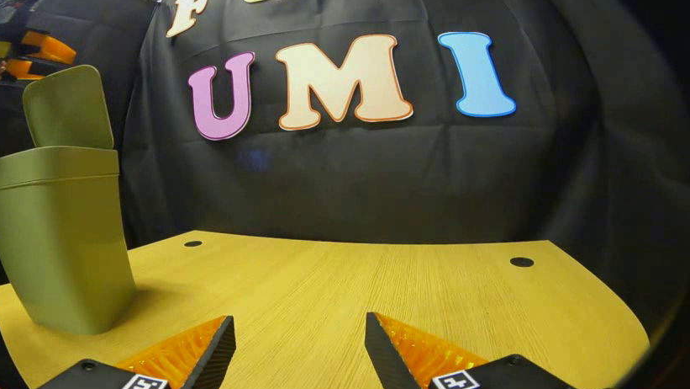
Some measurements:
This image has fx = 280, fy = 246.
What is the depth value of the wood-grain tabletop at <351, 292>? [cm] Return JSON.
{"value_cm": 43.2}

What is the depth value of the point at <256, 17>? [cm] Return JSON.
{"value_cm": 70.3}

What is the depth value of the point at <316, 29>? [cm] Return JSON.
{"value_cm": 66.4}

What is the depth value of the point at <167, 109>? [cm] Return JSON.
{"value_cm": 87.6}

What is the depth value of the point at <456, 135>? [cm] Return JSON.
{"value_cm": 61.8}

